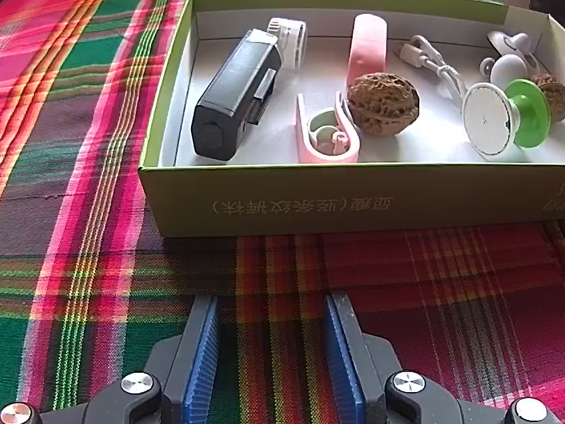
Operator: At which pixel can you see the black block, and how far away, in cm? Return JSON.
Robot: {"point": [235, 94], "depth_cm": 15}
